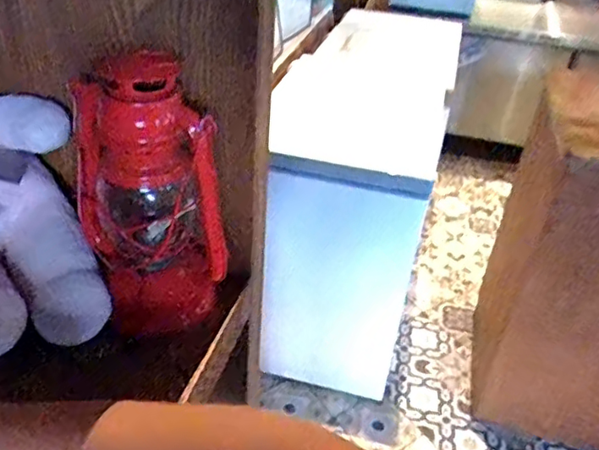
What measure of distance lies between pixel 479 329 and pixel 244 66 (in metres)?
1.706

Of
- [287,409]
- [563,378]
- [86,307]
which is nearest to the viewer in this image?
[86,307]

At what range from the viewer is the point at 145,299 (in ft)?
1.709

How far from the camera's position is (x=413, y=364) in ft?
6.269

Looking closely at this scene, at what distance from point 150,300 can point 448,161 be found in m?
2.424

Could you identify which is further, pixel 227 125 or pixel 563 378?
pixel 563 378

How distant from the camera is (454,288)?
221.9 cm

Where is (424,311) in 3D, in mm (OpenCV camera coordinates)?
(443, 308, 2073)

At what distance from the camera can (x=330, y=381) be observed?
6.046ft

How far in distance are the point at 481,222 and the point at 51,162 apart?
92.04 inches

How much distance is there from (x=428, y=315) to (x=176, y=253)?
5.485 ft

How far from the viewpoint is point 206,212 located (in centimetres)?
47.9

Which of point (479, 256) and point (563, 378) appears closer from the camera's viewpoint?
point (563, 378)

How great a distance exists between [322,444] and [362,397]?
1.514m

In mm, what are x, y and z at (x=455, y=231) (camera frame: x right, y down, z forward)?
(660, 27, 2470)

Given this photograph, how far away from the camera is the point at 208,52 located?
1.565 ft

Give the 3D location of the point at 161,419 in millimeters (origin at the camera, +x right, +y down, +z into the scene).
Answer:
(-83, 117, 351)

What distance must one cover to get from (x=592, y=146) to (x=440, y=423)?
0.952 m

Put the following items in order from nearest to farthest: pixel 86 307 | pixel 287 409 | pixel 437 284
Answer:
pixel 86 307, pixel 287 409, pixel 437 284

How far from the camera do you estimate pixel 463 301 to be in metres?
2.106

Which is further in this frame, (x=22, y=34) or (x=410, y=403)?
(x=410, y=403)

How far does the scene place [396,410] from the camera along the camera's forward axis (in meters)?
1.766

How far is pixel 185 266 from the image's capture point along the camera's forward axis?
52.8 centimetres
